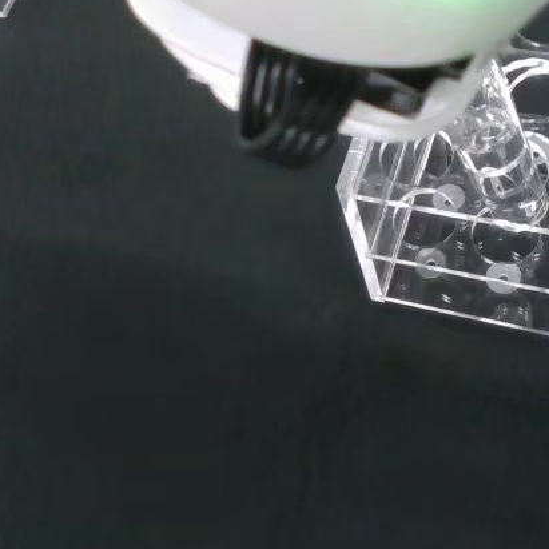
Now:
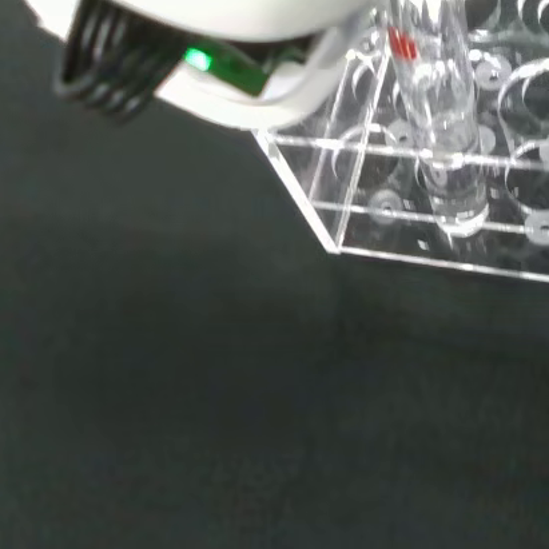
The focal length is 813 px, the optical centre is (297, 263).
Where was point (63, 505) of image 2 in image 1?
[67, 515]
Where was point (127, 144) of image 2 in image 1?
[147, 178]
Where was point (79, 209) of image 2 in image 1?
[98, 235]
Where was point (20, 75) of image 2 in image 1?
[47, 105]
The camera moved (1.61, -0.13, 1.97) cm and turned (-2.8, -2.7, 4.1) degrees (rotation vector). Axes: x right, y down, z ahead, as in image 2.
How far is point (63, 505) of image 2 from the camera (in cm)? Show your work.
In image 1: (67, 515)
Lens distortion: small
Corrected for the turn = (67, 515) rotated by (2.8, 2.7, -4.1) degrees = (127, 483)
Shift in x = 127 − 63 = 64 px
Pixels from centre = 127 − 297 = -170 px
Depth = (focal length × move right − pixels from centre × move ahead) / shift = (813 × 1.61 − (-170) × 1.97) / 64 = (1308.93 − (-334.9)) / 64 = 1643.83 / 64 = 25.7 cm
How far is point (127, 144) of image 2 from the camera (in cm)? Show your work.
In image 1: (147, 178)
Lens distortion: small
Corrected for the turn = (147, 178) rotated by (2.8, 2.7, -4.1) degrees = (178, 148)
Shift in x = 178 − 127 = 51 px
Pixels from centre = 178 − 297 = -119 px
Depth = (focal length × move right − pixels from centre × move ahead) / shift = (813 × 1.61 − (-119) × 1.97) / 51 = (1308.93 − (-234.43)) / 51 = 1543.36 / 51 = 30.3 cm
